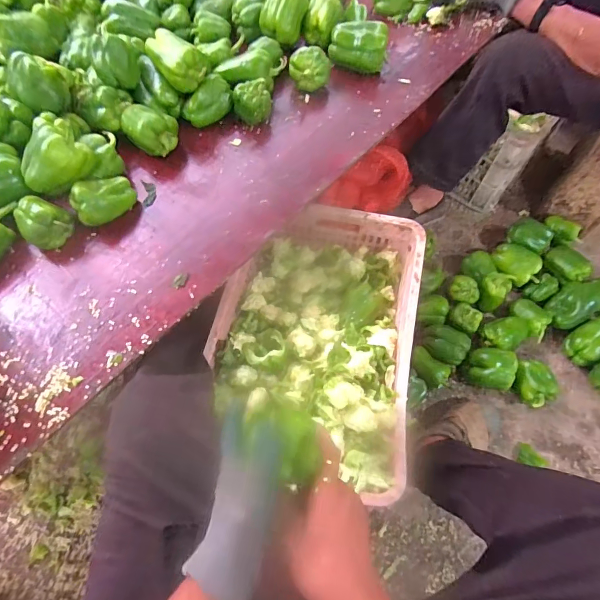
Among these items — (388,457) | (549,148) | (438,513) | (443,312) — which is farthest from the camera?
(549,148)

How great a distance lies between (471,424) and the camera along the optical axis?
0.841m

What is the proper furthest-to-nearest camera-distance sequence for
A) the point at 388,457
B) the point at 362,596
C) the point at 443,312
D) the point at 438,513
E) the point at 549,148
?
the point at 549,148 → the point at 443,312 → the point at 438,513 → the point at 388,457 → the point at 362,596

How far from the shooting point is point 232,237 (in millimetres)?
684

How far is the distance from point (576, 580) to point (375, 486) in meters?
0.258

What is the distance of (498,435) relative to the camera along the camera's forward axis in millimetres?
871

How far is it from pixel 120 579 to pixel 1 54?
2.895ft

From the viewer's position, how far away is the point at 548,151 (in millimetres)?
1304

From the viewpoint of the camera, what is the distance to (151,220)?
70.0 centimetres

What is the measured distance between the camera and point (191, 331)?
0.691m

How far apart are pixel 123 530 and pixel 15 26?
0.866 metres

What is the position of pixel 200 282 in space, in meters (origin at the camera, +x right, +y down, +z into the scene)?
(-0.160, -0.028, 0.642)

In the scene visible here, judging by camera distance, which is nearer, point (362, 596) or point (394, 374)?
point (362, 596)

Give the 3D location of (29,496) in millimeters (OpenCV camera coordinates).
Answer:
(-543, 395, 802)

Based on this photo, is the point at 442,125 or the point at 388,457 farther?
the point at 442,125

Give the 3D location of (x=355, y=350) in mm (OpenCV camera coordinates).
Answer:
(91, 84, 657)

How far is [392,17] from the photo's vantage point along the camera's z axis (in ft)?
3.268

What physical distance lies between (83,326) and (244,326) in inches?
10.96

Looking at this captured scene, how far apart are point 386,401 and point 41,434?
0.490 m

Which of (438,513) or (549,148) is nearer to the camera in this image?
(438,513)

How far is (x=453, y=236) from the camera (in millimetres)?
1122

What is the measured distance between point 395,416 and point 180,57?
0.722m

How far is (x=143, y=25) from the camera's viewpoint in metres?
0.846
